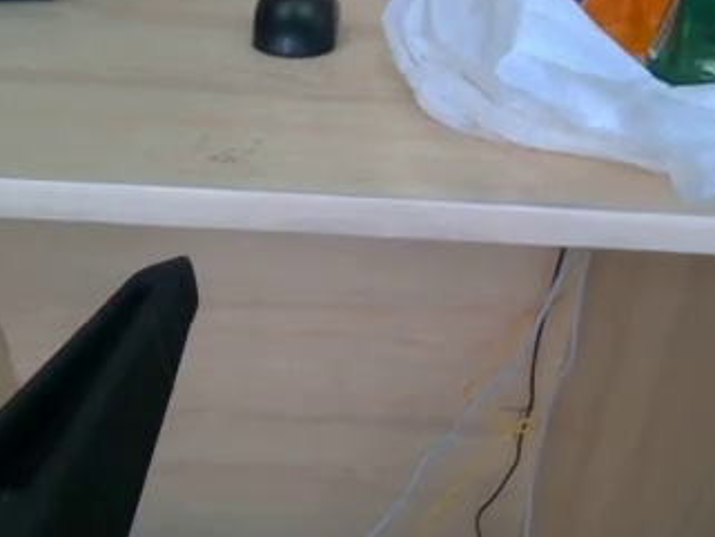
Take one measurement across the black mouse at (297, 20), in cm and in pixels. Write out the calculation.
Real size ≈ 5.0 cm
Edge pixels: (255, 20), (337, 20)
Apparent size = 337 - 255 = 82 px
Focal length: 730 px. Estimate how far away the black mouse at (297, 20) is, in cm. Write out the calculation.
Distance from the camera = focal length * real size / apparent size = 730 * 5.0 / 82 = 44.5 cm
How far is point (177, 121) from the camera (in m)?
0.354
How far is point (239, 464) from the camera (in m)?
1.117
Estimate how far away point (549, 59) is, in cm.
27.1
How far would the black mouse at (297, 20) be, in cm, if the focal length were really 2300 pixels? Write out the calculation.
Distance from the camera = focal length * real size / apparent size = 2300 * 5.0 / 82 = 140.2 cm
